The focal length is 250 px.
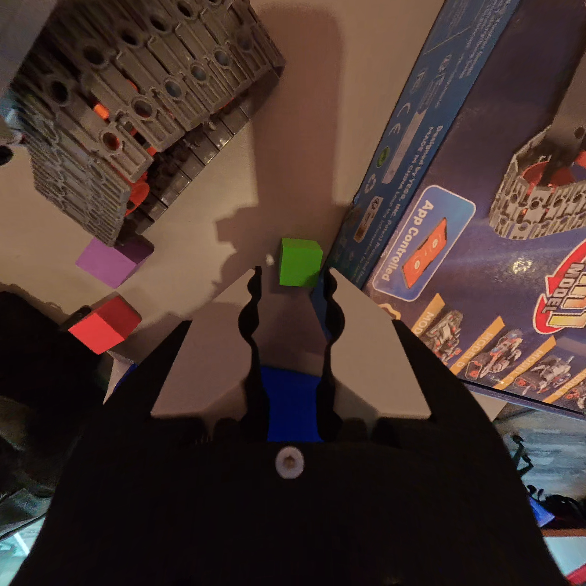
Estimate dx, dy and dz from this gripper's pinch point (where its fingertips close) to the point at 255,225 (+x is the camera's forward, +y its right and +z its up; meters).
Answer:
(0.014, -0.026, 0.031)

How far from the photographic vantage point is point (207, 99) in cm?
8.5

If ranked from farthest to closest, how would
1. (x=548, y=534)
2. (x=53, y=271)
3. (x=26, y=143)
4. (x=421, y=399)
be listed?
(x=548, y=534), (x=53, y=271), (x=26, y=143), (x=421, y=399)

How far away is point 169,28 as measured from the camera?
0.08 m

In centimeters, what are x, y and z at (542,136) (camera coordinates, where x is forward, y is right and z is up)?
(9.9, 10.1, 6.3)

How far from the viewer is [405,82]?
136 mm

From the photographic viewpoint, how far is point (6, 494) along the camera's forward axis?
6.42 inches

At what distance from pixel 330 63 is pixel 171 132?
0.10 meters

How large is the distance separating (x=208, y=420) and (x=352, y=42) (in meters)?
0.18

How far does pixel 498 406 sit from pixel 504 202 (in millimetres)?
257

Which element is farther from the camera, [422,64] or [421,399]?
[422,64]

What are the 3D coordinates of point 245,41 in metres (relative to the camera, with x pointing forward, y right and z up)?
(0.091, -0.018, 0.093)

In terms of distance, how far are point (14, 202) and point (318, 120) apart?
0.19 metres

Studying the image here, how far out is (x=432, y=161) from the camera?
102 mm

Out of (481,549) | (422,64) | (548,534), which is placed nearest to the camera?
(481,549)

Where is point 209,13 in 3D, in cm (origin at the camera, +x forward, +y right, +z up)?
(8.6, -2.9, 9.7)

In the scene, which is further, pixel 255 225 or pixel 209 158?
pixel 255 225

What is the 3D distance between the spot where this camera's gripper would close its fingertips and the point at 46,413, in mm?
182

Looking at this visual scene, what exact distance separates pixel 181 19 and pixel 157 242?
0.382 ft

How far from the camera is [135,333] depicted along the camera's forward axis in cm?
19.8

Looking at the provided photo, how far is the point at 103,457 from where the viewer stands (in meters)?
0.05

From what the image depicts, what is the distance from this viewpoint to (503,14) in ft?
0.28

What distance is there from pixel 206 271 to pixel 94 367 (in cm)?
12.4

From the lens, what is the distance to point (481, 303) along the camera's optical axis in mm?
134

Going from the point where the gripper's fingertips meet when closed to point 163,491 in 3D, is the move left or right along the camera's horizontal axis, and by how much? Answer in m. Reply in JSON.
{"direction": "left", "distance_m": 0.024}

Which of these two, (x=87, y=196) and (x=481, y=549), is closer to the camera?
(x=481, y=549)

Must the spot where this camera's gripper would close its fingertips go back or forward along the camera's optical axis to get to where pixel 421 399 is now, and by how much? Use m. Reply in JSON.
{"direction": "back", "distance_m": 0.087}
